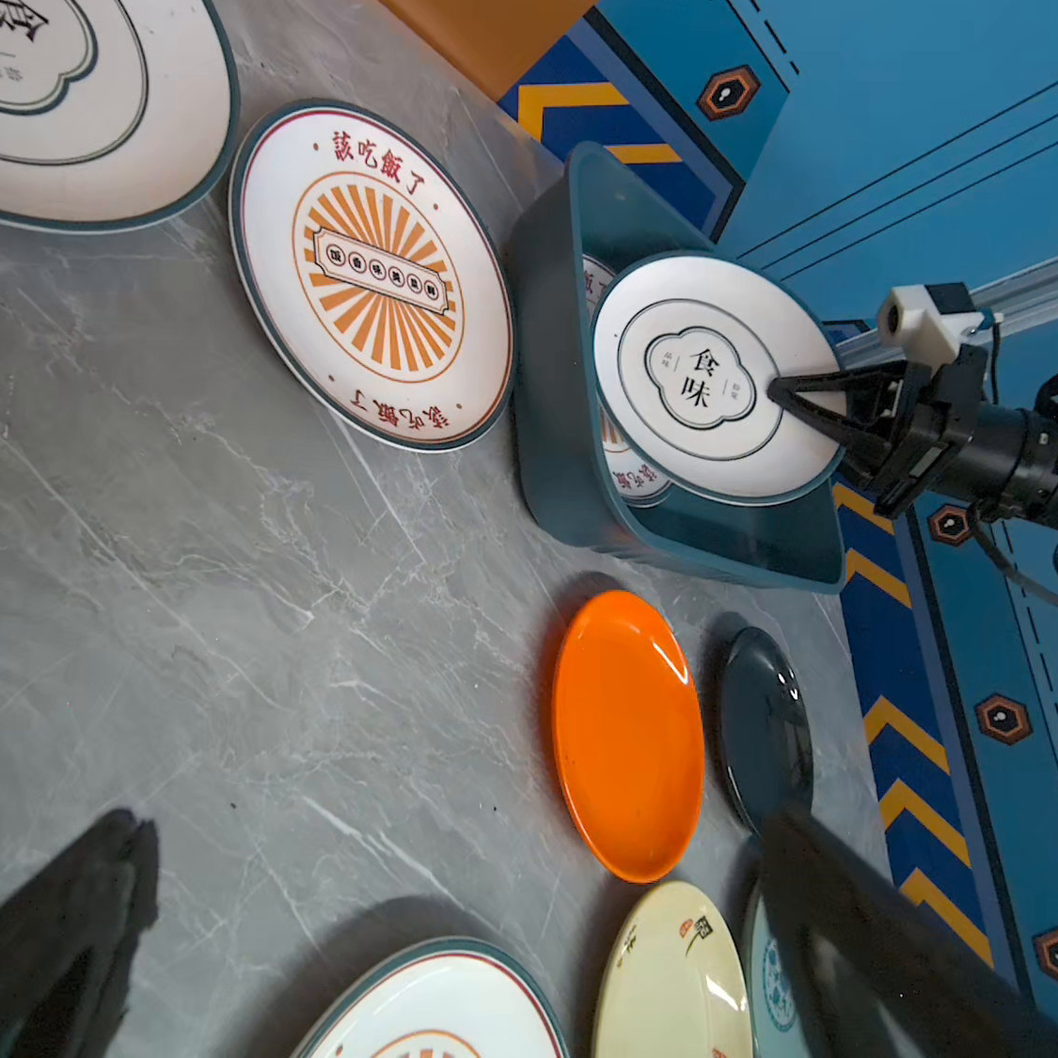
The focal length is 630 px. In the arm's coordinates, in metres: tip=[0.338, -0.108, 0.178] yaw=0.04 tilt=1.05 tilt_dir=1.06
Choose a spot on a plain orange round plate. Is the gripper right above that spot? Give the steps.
Plain orange round plate: at (625, 699)
Spot straight below the gripper: (113, 796)
Offset right in the image ~ 0.287 m
Offset up in the image ~ 0.038 m
Image right, in the arm's axes = (cos(yaw), sin(yaw)) = (cos(0.04), sin(0.04)) = (0.999, 0.040)
Image up, in the arm's axes = (-sin(yaw), cos(yaw)) = (-0.040, 0.999)
Move = offset right * image right + offset up * image up = 0.287 * (0.999, 0.040) + 0.038 * (-0.040, 0.999) = (0.285, 0.049) m
Target = tip + move = (0.338, -0.108) + (0.285, 0.049) = (0.623, -0.059) m
Length of the move = sqrt(0.285**2 + 0.049**2) = 0.289 m
Lined up (within 0.02 m)? 0.289 >= 0.02, so no
